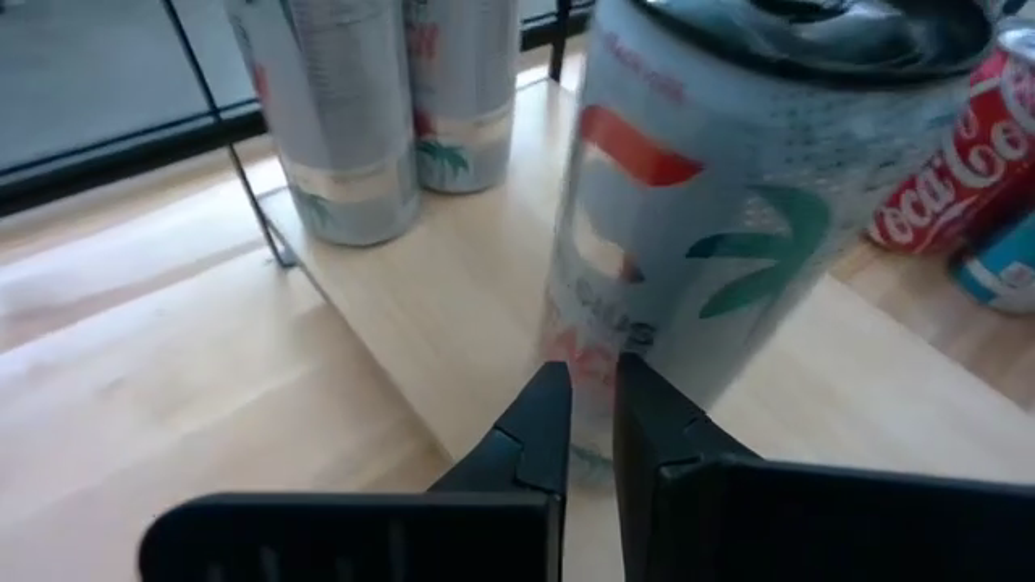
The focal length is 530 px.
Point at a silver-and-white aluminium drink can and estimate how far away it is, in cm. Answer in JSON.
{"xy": [321, 46], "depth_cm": 16.5}
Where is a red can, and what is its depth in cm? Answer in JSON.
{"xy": [979, 167], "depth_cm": 27.2}
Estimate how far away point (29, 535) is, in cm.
20.0
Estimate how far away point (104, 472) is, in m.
0.215
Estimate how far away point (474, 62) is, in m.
0.213
